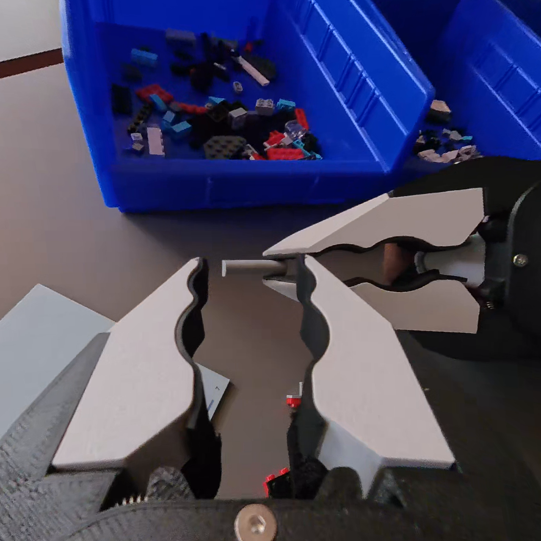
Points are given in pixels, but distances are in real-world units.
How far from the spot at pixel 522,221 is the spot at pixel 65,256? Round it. Around 10 in.
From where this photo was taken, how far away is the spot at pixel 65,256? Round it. Around 8 in.
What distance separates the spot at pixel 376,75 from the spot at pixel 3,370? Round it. Around 12 in.
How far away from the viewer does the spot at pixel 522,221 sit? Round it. Around 6 in.
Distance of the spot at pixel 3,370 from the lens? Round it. Around 6 in.
